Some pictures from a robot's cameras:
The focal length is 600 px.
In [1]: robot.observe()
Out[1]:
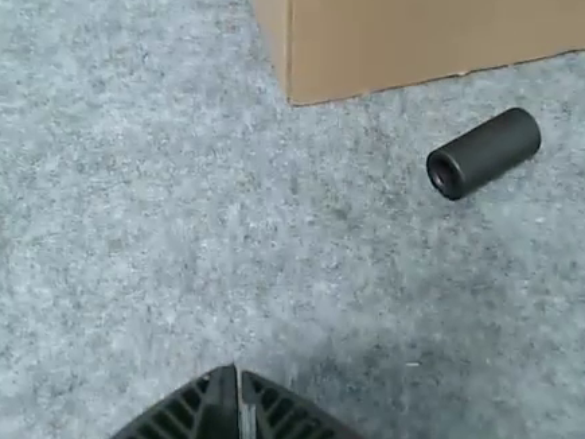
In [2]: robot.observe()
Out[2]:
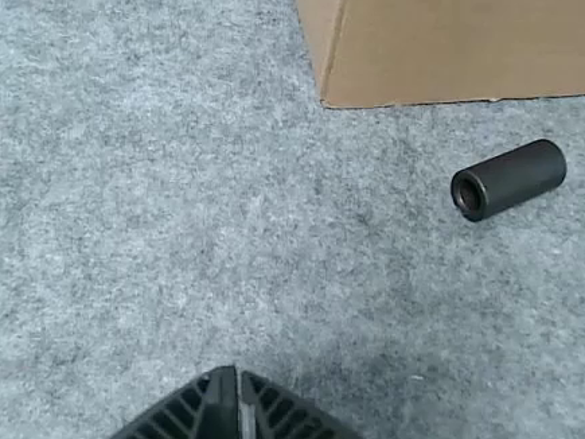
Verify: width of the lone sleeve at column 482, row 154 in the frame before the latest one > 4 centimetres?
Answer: no
